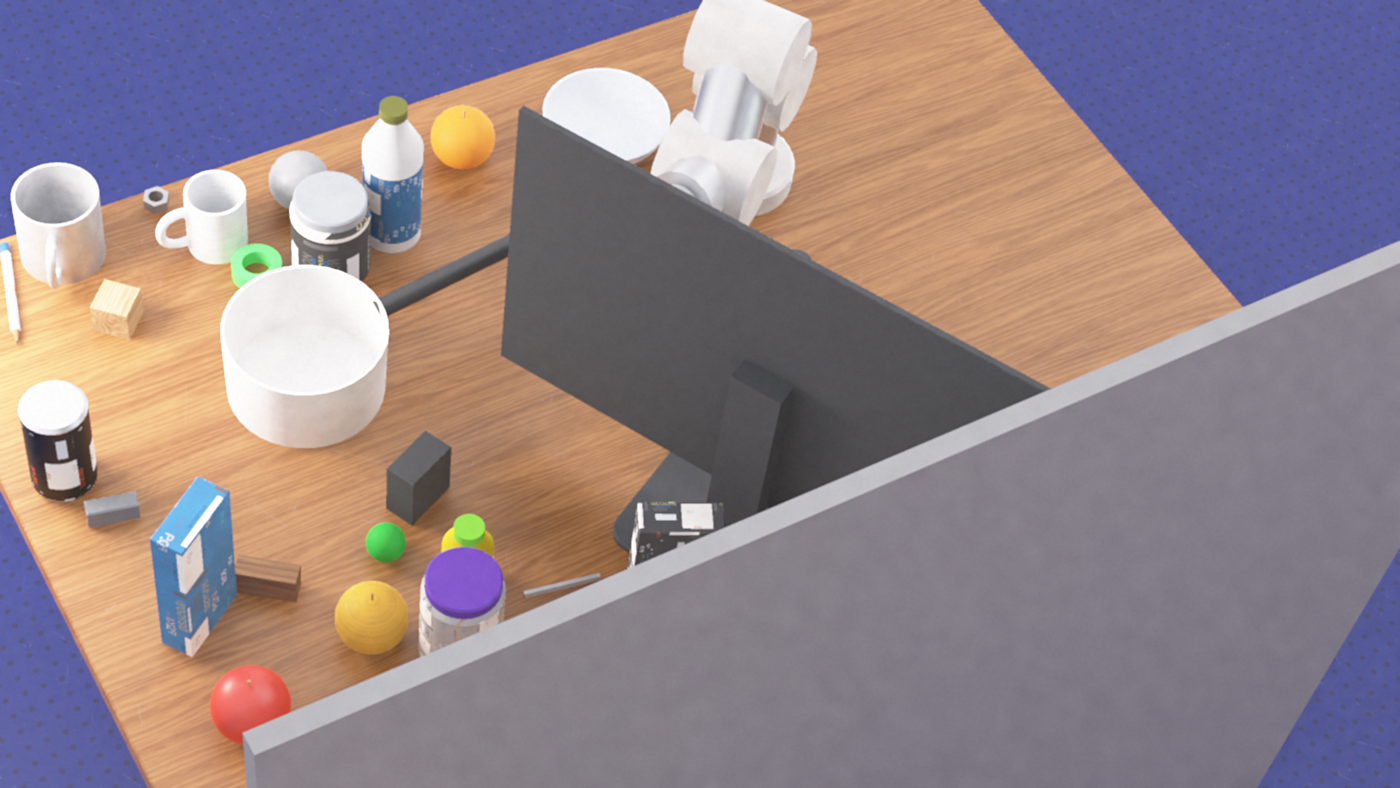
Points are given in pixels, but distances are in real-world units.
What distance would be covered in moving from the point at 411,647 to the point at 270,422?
0.945 ft

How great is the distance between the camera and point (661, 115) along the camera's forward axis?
287.4 cm

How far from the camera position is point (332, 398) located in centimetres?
251.6

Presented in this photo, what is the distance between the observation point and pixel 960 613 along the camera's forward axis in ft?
7.32

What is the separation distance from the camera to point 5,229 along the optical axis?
11.561 feet

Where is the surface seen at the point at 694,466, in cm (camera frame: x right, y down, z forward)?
(-0.6, 7.6, 260.2)

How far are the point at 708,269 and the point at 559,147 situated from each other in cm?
17.7

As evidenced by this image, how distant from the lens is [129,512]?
8.157 ft

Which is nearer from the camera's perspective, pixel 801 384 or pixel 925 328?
pixel 925 328

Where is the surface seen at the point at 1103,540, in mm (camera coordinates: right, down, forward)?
(370, 134, 2279)

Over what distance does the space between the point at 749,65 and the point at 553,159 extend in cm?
37.2

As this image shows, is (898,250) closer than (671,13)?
Yes

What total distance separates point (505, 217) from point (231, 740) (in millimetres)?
733

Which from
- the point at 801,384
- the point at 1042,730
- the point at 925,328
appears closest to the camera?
the point at 925,328

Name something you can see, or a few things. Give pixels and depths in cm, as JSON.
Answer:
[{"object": "block", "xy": [112, 509], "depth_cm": 247.5}, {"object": "bottle", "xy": [393, 178], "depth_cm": 265.0}]

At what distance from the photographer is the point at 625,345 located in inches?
96.16

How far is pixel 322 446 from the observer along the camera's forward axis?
8.457ft

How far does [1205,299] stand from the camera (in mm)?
2836
